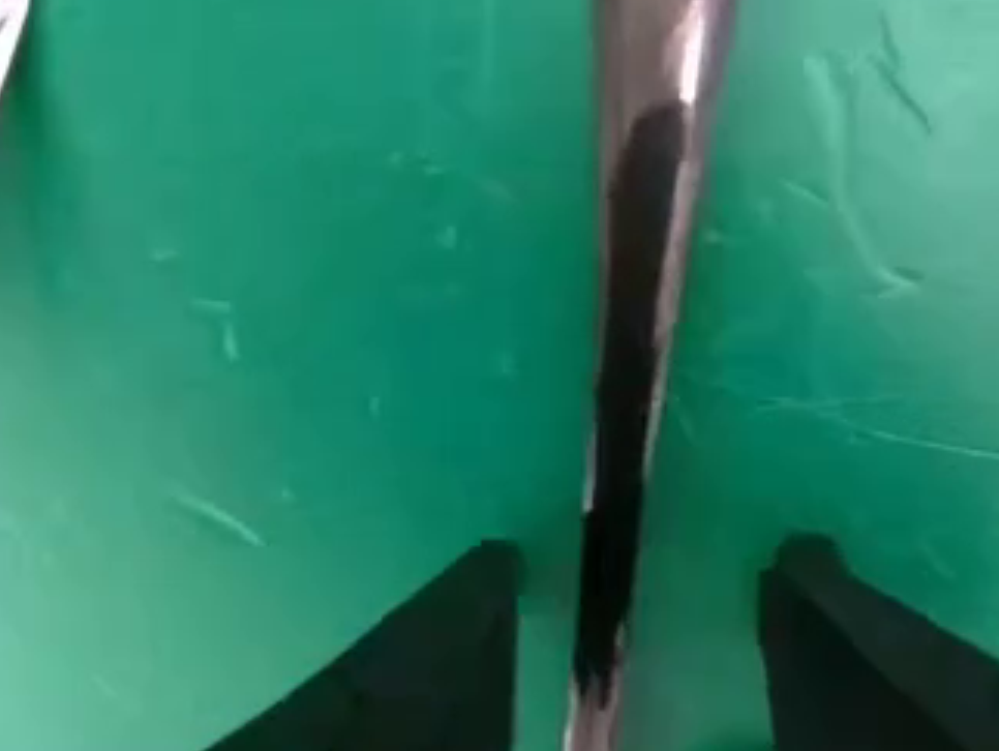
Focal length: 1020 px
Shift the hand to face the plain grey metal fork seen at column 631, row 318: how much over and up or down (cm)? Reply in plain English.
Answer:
The lateral and vertical move bringing the gripper in line with the plain grey metal fork seen at column 631, row 318 is 0.2 cm to the left and 3.1 cm up.
